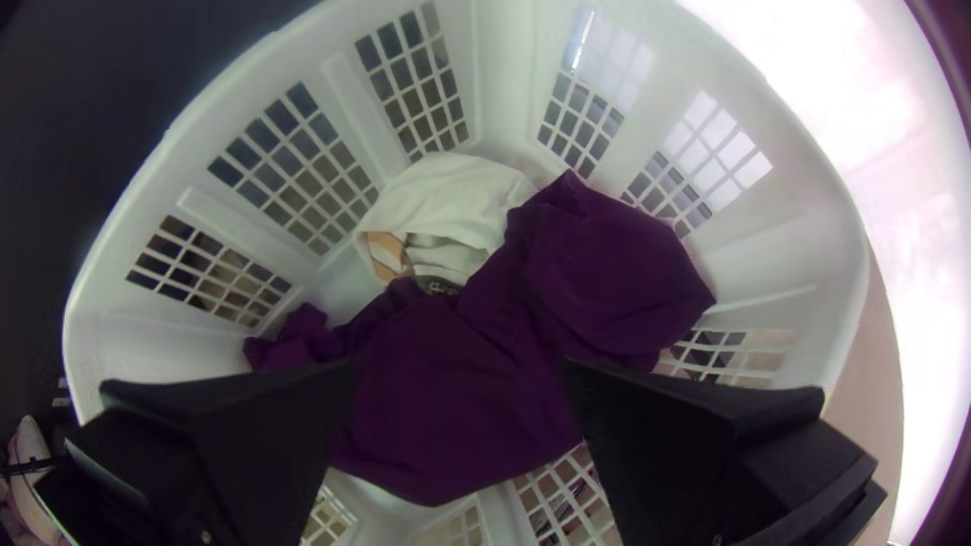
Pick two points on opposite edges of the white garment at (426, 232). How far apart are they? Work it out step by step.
Real size ~ 18.1 cm
Endpoints: (381, 282), (493, 160)
Size in the image = sqrt((493 - 381)**2 + (282 - 160)**2) = 166 px
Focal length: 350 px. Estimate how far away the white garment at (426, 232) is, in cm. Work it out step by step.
Distance = focal length * real size / size in the image = 350 * 18.1 / 166 = 38.2 cm
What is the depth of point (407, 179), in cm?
36.2
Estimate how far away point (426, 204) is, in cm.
36.2
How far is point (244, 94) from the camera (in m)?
0.18
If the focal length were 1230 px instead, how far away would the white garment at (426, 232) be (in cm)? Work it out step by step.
Distance = focal length * real size / size in the image = 1230 * 18.1 / 166 = 134.1 cm
